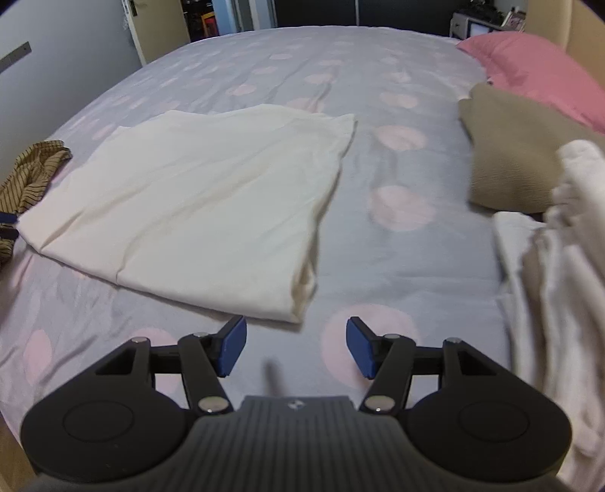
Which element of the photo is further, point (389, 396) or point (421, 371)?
point (421, 371)

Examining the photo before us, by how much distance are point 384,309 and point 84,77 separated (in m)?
2.207

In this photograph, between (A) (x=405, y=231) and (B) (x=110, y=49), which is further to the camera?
(B) (x=110, y=49)

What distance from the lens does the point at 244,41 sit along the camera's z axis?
96.8 centimetres

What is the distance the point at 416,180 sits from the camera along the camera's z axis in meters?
0.306

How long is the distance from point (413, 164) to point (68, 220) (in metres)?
0.501

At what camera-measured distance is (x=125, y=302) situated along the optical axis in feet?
0.788

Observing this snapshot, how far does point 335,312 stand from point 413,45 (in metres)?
1.058

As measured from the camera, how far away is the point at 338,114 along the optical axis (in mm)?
418

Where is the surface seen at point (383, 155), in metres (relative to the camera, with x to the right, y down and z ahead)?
(0.110, -0.128, 0.339)

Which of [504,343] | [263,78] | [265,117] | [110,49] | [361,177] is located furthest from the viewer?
[110,49]

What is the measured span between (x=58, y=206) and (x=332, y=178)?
0.465m

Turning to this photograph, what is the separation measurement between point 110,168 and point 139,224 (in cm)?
20.6

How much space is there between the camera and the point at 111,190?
14.09 inches

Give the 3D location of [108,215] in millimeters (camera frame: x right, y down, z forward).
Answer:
(-256, -53, 322)

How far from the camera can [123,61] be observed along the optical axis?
145.8 centimetres

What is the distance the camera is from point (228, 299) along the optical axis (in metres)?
0.226

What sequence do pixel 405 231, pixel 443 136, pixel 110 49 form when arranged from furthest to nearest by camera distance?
pixel 110 49, pixel 443 136, pixel 405 231

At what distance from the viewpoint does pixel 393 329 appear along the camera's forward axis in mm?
206

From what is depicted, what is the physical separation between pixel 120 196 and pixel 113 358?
0.352 m

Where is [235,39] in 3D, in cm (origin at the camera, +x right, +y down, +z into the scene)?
(-29.8, -102.4, 105.0)

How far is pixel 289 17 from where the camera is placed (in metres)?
1.758

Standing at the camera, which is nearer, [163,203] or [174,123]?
[163,203]
